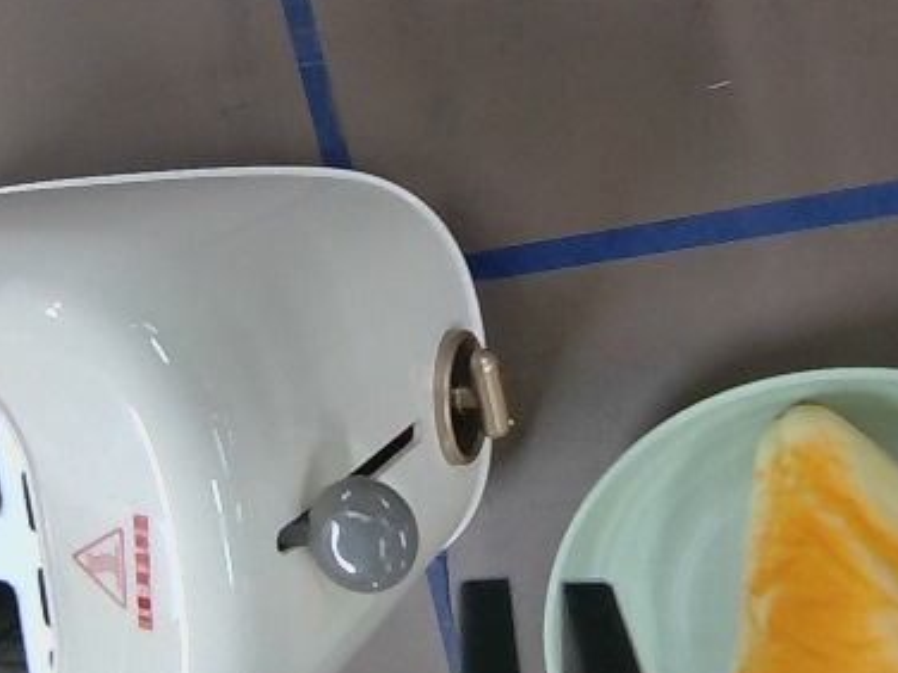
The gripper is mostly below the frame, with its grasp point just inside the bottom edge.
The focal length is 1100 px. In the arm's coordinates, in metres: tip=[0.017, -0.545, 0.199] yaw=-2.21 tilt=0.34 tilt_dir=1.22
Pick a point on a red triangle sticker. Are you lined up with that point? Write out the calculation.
Red triangle sticker: at (99, 559)
Going straight down, the gripper lands at: (695, 321)
Error right in the image ≈ -0.101 m
Error up in the image ≈ -0.017 m
Image right, in the arm's axes = (cos(yaw), sin(yaw)) = (cos(-2.21), sin(-2.21)) = (-0.597, -0.803)
Image up, in the arm's axes = (-sin(yaw), cos(yaw)) = (0.803, -0.597)
Move = error right × image right + error up × image up = -0.101 × (-0.597, -0.803) + (-0.017) × (0.803, -0.597) = (0.047, 0.091) m
New position = tip + move = (0.017, -0.545) + (0.047, 0.091) = (0.064, -0.454) m
Length of the move = √(0.047² + 0.091²) = 0.102 m
Lined up (within 0.02 m)? 0.102 ≥ 0.02, so no
